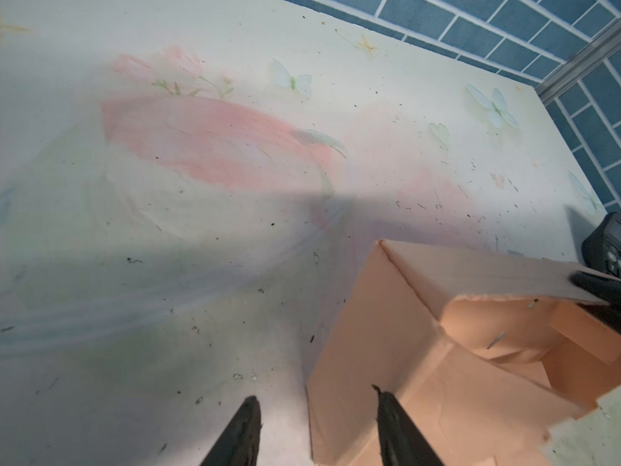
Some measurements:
Estimate how far from the lens the spot at <99, 336> is. (in inches)
=> 5.1
what is the distance from camera to the spot at <335, 104> minus the distance to the spot at <47, 433>
(in inches)
=> 6.7
Is the spot at <356, 82> more than 20 inches from where the picture was taken?
=> No
how far between the spot at <335, 104> and the spot at <356, 82>
(in inches)
=> 2.1
